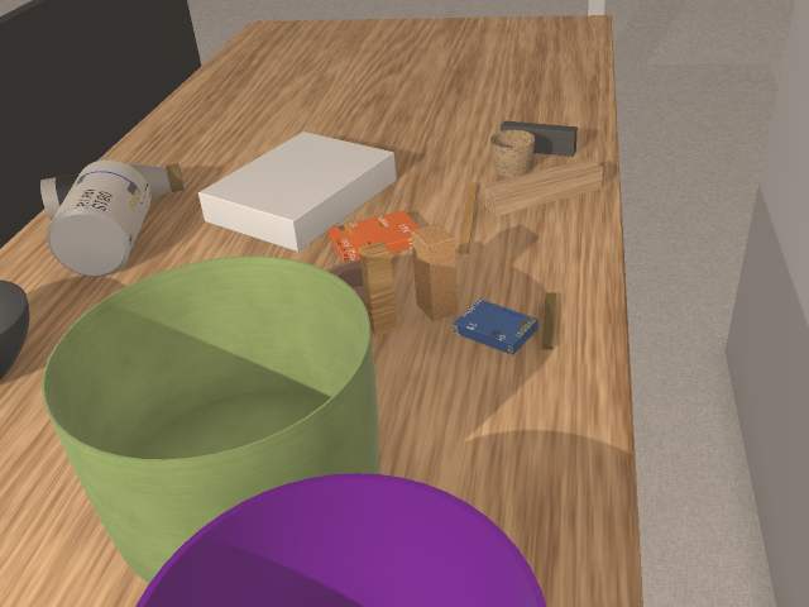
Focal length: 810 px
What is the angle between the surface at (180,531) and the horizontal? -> 88 degrees
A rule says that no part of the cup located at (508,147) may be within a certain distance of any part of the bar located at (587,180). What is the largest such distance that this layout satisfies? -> 3.8 cm
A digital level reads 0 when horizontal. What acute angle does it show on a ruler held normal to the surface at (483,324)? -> 89 degrees
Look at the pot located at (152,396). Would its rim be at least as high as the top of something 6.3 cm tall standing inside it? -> yes
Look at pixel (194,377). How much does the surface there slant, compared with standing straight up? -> 4 degrees
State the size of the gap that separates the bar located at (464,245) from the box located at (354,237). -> 3.3 cm
